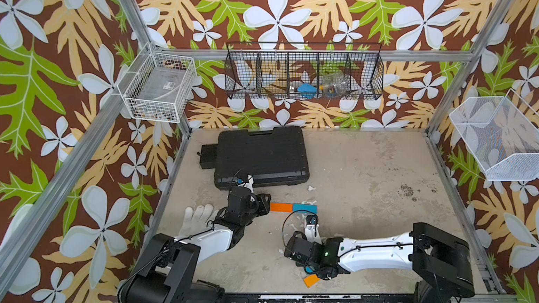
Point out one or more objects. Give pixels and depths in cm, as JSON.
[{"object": "black plastic tool case", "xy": [278, 156], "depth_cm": 103.2}, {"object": "white wire basket", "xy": [157, 88], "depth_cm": 86.4}, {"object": "white mesh basket", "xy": [508, 142], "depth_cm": 81.2}, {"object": "blue object in basket", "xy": [308, 91], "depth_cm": 96.1}, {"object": "black wire basket", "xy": [263, 70], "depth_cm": 98.5}]
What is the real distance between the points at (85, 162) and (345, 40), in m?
0.87
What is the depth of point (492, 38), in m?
0.89
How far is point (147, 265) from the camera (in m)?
0.45
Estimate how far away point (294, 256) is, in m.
0.65
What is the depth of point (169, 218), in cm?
95.3
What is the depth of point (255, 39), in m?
0.92
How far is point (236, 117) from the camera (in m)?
1.23
